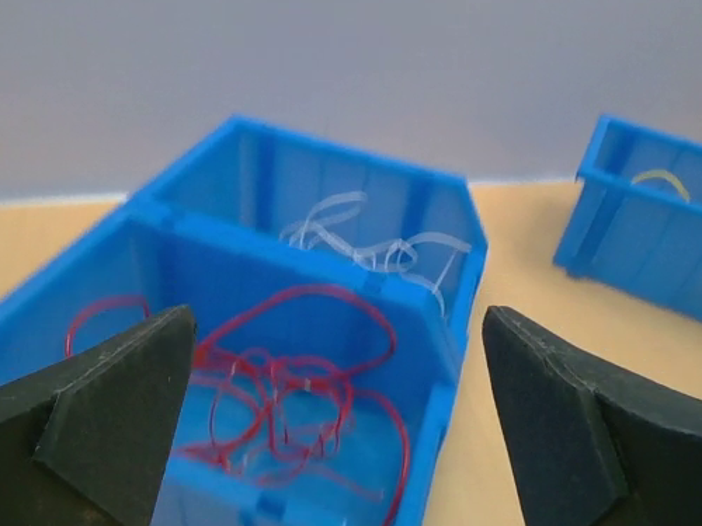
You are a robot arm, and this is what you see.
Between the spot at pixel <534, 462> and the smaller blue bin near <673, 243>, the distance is 44.0 centimeters.
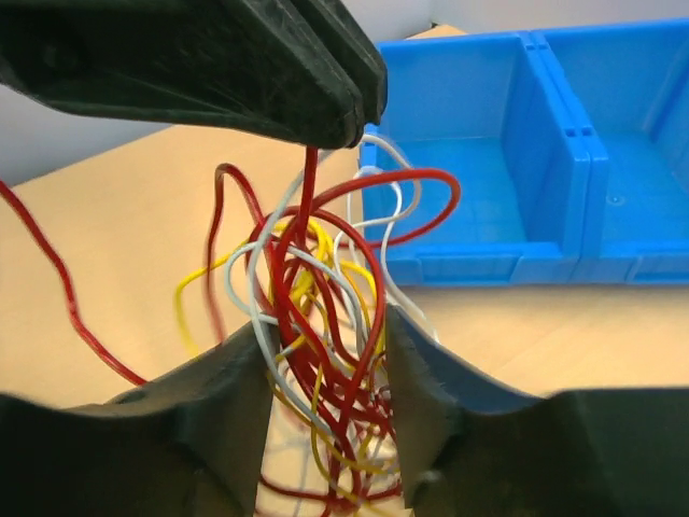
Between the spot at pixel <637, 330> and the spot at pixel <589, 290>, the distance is 4.4 centimeters.
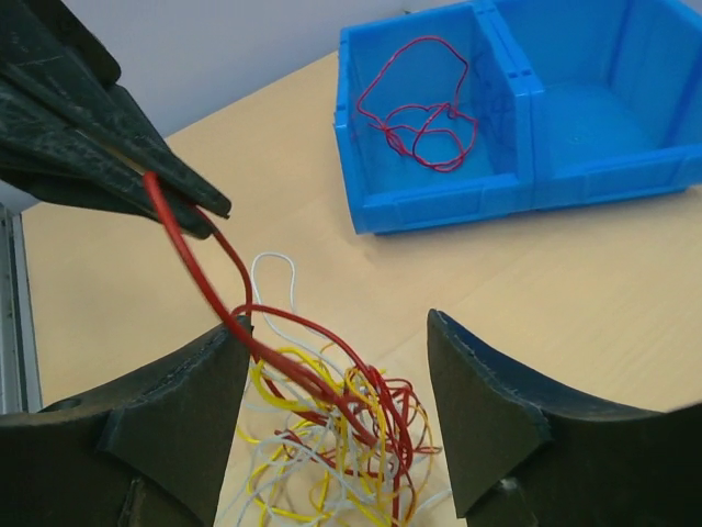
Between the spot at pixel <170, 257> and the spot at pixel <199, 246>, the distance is 3.2 centimeters.
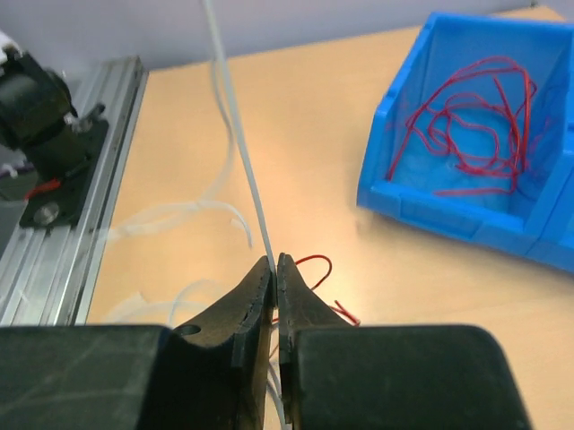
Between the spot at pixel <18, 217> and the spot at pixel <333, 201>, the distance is 38.4 centimeters.
